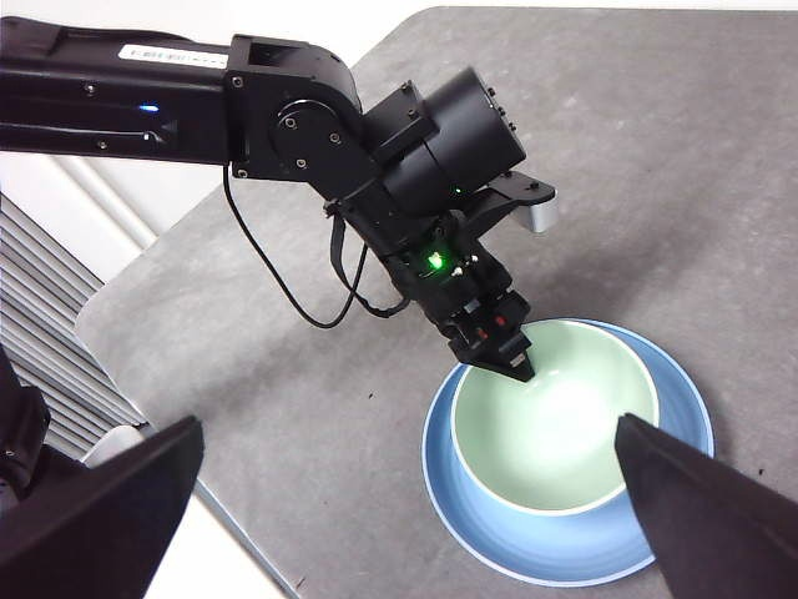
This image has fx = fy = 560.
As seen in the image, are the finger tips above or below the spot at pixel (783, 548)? The finger tips appear above the spot at pixel (783, 548) in the image.
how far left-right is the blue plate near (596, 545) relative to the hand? Approximately 4.7 inches right.
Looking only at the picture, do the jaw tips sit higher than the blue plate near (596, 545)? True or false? True.
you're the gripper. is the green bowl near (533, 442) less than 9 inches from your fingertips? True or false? False
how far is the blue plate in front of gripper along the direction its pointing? It's 7.0 inches.
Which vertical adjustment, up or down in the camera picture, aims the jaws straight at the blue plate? Down, in the image.
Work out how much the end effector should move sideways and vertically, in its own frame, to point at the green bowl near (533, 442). It's 3.5 inches right and 6.8 inches down.
